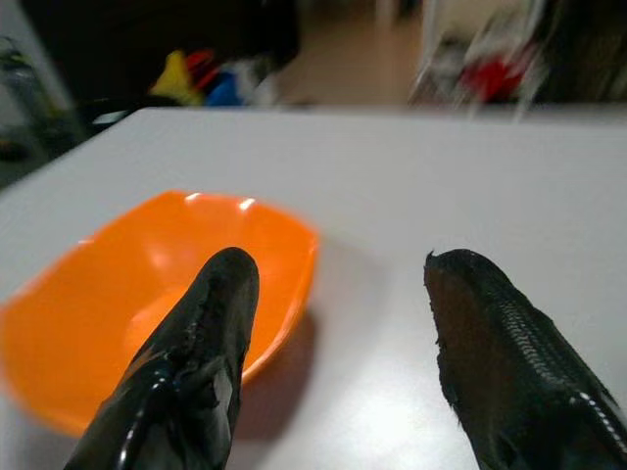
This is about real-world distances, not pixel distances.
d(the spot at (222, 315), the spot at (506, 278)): 0.05 meters
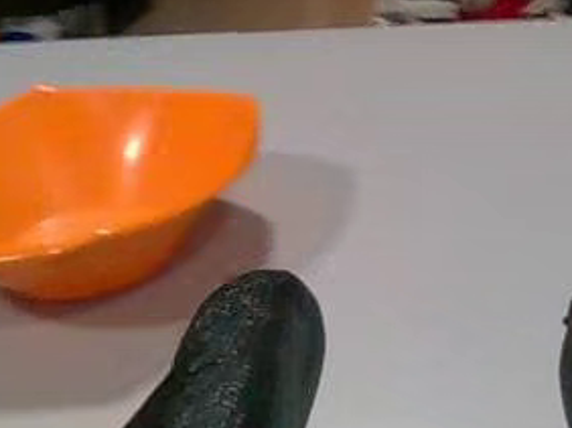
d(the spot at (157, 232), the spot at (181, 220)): 0.01 meters
